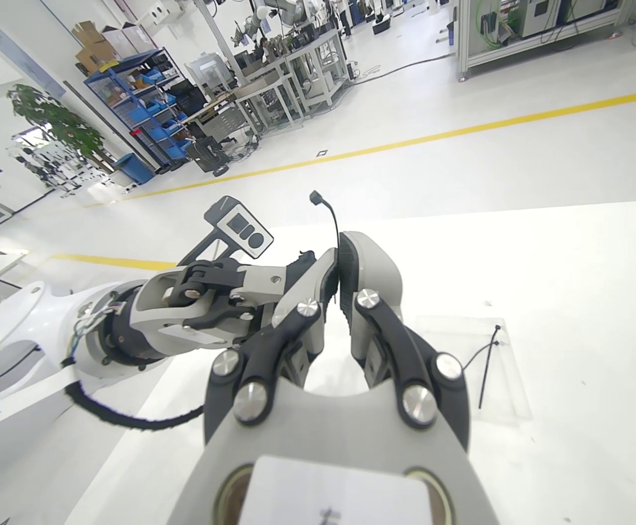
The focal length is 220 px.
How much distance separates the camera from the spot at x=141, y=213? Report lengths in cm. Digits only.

335.8

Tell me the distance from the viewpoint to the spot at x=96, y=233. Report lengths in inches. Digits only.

132.5

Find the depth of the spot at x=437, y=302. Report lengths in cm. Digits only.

32.4

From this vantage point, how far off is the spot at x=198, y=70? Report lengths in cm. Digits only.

329.0

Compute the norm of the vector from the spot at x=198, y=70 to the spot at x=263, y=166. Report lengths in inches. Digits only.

76.0

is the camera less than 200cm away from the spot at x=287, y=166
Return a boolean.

False

